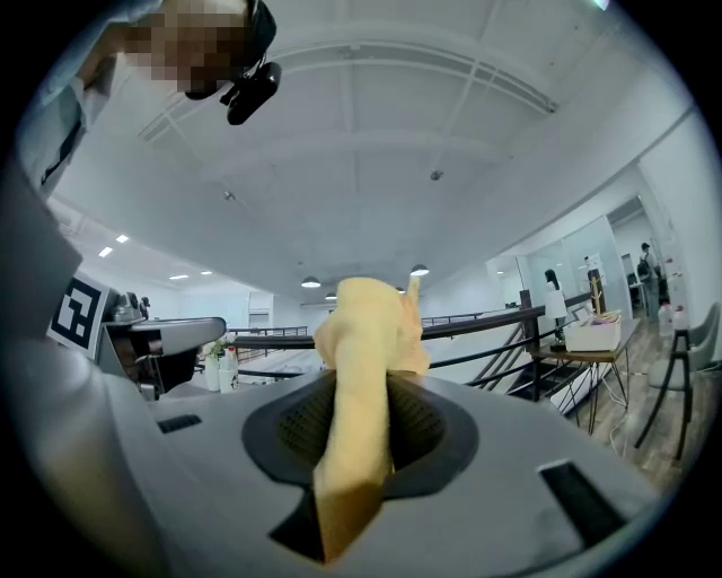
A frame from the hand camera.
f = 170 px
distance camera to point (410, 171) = 2.7 m
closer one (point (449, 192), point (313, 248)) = point (449, 192)
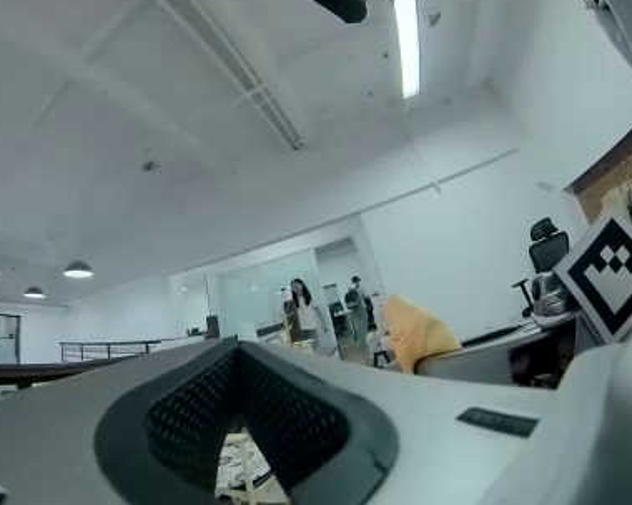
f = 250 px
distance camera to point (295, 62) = 2.2 m
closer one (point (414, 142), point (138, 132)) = point (138, 132)
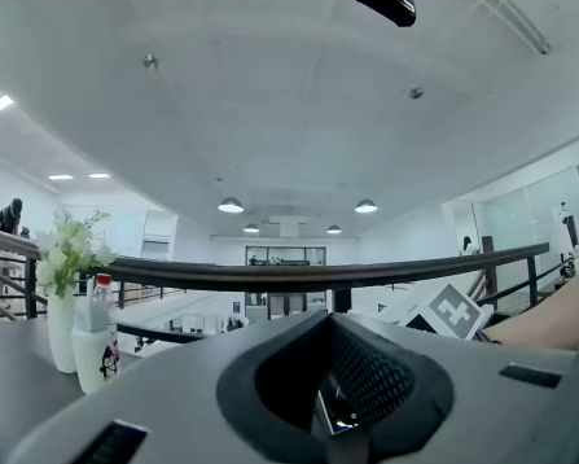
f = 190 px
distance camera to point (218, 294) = 7.6 m
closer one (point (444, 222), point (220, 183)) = point (444, 222)
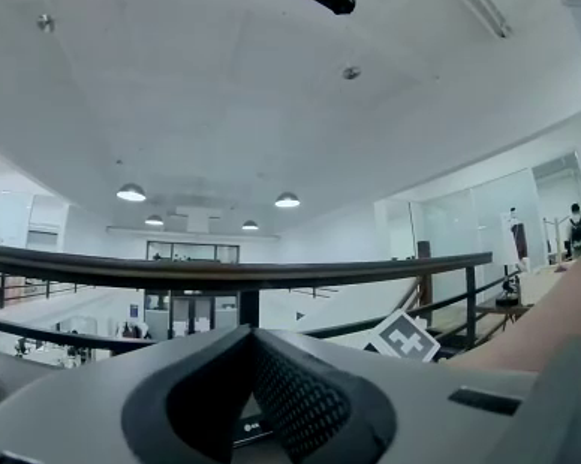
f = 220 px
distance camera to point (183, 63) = 2.3 m
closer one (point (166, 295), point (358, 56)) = point (358, 56)
